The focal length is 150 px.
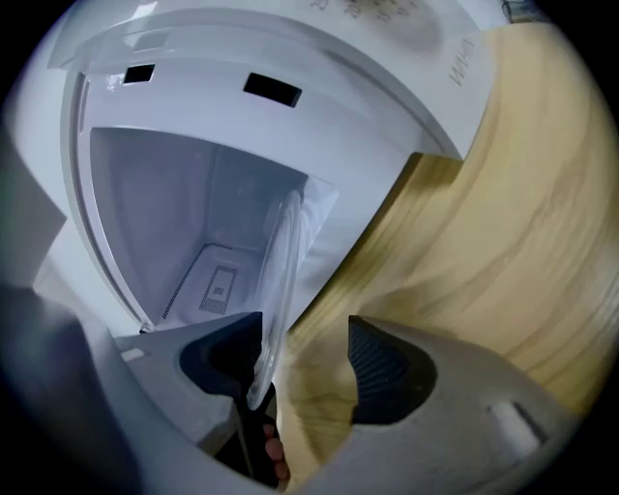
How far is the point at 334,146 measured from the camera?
0.203 feet

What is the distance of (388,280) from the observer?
9.0cm

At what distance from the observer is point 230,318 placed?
0.065 meters

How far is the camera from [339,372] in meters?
0.106

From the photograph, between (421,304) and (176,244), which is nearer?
(421,304)

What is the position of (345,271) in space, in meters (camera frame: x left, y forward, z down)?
(-0.033, 0.126, 0.023)

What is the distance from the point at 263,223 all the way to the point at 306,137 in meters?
0.328

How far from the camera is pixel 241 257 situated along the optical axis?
383mm

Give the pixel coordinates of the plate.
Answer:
(280,261)

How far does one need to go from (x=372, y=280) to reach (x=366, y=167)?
76mm

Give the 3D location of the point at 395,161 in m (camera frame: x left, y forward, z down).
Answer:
(-0.048, 0.068, -0.047)

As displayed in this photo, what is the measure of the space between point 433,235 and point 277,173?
305 millimetres

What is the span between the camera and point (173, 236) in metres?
0.220

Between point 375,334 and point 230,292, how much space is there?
334 millimetres

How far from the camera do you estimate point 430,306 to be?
6.3 cm

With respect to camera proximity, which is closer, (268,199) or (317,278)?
(317,278)

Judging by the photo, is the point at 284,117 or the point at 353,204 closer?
the point at 284,117

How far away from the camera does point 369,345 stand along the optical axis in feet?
0.207
